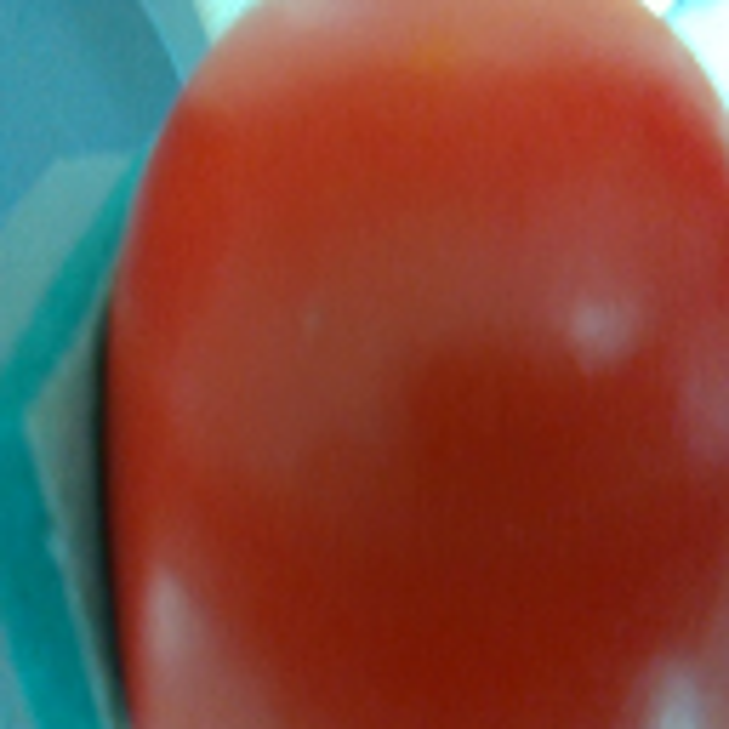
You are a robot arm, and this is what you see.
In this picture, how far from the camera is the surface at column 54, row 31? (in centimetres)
Maybe 19.8 centimetres.
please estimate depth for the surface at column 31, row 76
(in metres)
0.203 metres.
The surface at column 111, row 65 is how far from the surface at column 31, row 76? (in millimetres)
Roughly 24 millimetres.
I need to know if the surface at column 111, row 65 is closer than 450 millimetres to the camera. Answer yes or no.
Yes.
